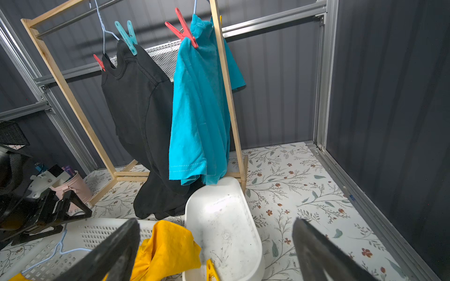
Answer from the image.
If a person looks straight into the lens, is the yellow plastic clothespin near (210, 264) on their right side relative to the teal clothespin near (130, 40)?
no
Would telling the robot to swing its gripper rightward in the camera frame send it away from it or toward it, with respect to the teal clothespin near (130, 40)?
away from it
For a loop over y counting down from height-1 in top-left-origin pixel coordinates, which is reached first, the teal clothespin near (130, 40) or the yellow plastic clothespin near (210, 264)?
the yellow plastic clothespin
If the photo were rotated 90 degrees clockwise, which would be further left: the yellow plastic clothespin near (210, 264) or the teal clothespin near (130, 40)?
the yellow plastic clothespin
